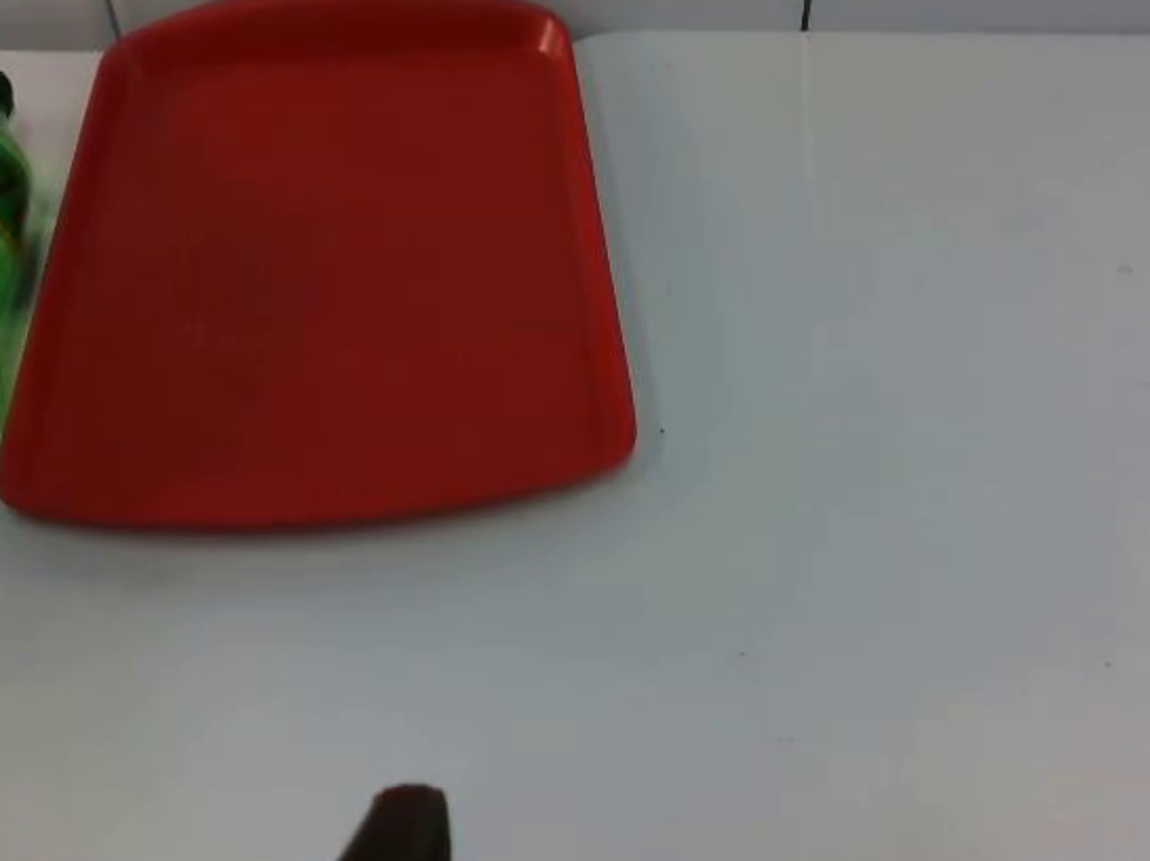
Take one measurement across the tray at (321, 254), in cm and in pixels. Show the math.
Actual span: about 25.6 cm
Edge pixels: (45, 271), (603, 232)
Span in pixels = sqrt((603 - 45)^2 + (271 - 232)^2) = 559 px
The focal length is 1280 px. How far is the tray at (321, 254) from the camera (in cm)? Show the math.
Depth = focal length * actual span / span in pixels = 1280 * 25.6 / 559 = 58.6 cm
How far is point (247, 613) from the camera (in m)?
0.48
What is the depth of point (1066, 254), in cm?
58.9
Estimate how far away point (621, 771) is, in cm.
42.8
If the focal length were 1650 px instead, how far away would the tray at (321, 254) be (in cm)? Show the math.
Depth = focal length * actual span / span in pixels = 1650 * 25.6 / 559 = 75.6 cm
